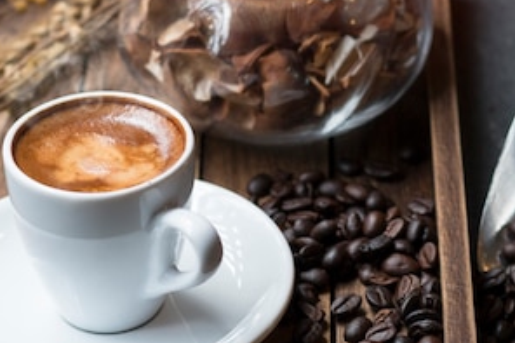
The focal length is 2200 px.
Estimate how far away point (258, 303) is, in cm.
70.4
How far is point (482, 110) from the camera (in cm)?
85.0
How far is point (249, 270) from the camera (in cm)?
71.7
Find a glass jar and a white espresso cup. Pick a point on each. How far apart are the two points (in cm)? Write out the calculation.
Glass jar: at (277, 20), depth ~ 76.1 cm
White espresso cup: at (108, 206), depth ~ 66.0 cm
Gap in the image plane ~ 7.6 cm
Depth gap = 76.1 - 66.0 = 10.1 cm
Total distance = sqrt(gap in the image plane**2 + depth gap**2) = sqrt(7.6**2 + 10.1**2) = 12.6 cm
